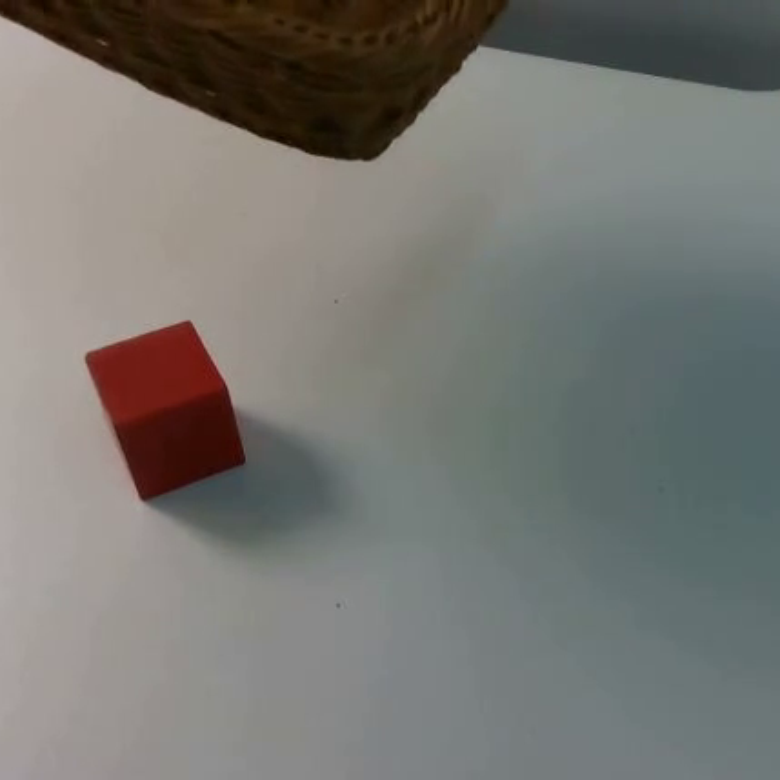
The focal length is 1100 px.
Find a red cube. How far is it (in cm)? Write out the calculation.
Position in the image: (159, 382)
Edges: (142, 336), (196, 481)
Size in the image = √((196 - 142)² + (481 - 336)²) = 155 px
Actual size ≈ 6.8 cm
Depth = focal length · actual size / size in the image = 1100 · 6.8 / 155 = 48.3 cm
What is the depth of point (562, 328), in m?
0.579
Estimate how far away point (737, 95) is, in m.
0.733
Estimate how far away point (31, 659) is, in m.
0.443
